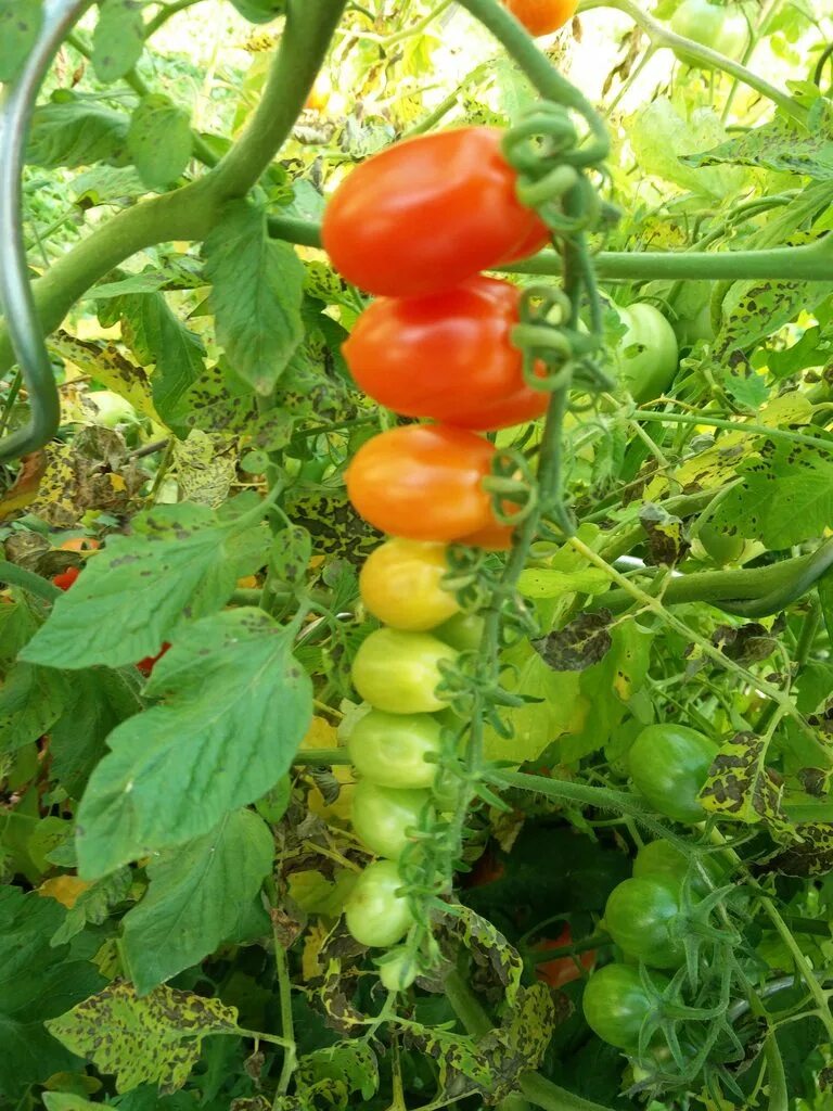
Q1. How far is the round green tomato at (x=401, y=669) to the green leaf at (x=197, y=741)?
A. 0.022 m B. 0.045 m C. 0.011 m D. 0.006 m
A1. B.

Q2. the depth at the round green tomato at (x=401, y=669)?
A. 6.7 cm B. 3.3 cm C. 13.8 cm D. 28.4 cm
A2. D.

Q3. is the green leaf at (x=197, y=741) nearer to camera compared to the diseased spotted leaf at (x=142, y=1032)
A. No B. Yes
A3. B.

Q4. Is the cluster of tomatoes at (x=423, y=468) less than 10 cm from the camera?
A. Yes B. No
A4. B.

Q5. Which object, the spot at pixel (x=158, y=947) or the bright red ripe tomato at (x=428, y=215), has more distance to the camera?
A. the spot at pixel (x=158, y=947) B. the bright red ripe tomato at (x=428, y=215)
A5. A.

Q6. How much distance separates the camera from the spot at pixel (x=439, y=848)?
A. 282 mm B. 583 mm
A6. A.

